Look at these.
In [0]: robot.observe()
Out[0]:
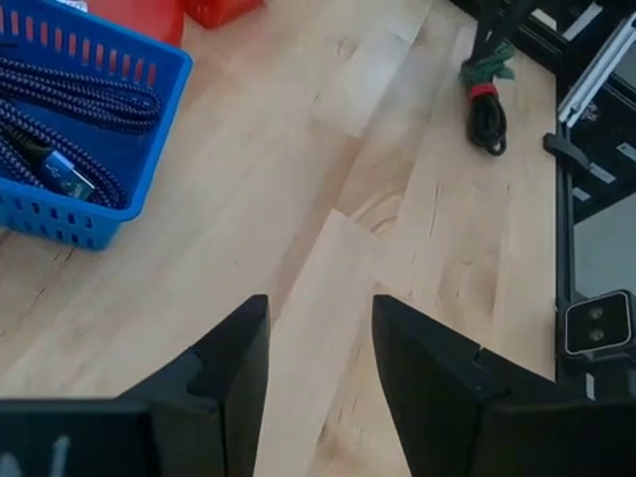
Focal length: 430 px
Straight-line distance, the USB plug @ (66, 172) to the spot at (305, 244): 13.8 cm.
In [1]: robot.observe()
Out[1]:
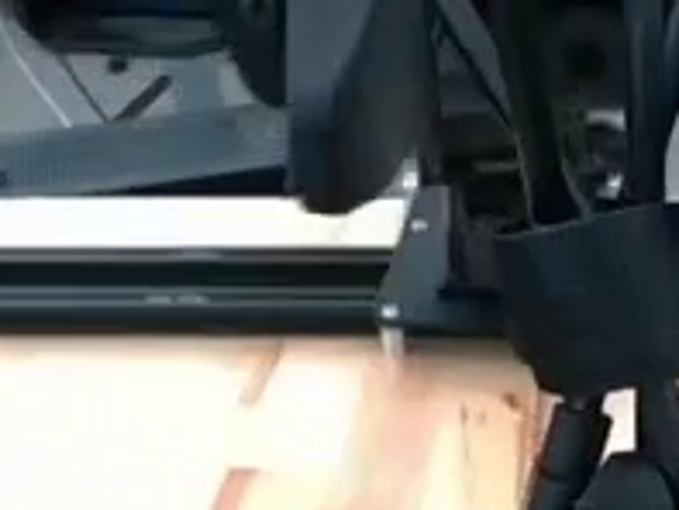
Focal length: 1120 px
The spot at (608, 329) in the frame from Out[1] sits 10.4 cm from the camera.
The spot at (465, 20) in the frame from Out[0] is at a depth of 54.6 cm.
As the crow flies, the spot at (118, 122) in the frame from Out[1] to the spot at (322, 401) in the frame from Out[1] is 93.3 cm.
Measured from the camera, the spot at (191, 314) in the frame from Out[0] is 21.2 cm away.
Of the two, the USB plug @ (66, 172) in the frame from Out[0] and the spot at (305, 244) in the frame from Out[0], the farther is the spot at (305, 244) in the frame from Out[0].
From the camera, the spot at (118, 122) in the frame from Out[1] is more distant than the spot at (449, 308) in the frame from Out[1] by 84.7 cm.
